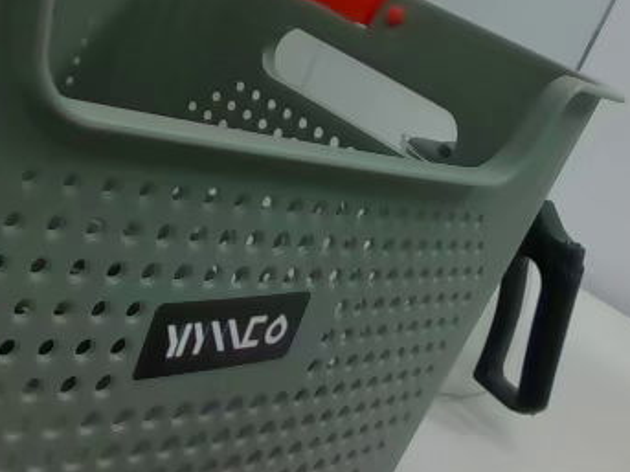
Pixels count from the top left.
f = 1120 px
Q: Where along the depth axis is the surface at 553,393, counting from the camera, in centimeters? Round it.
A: 70 centimeters
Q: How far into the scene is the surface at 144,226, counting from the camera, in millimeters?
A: 253 millimeters
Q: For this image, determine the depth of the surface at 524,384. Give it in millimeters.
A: 577 millimeters
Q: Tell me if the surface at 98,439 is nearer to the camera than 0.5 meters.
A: yes
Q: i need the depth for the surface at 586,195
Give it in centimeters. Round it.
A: 99 centimeters
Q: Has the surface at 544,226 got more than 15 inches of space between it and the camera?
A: yes
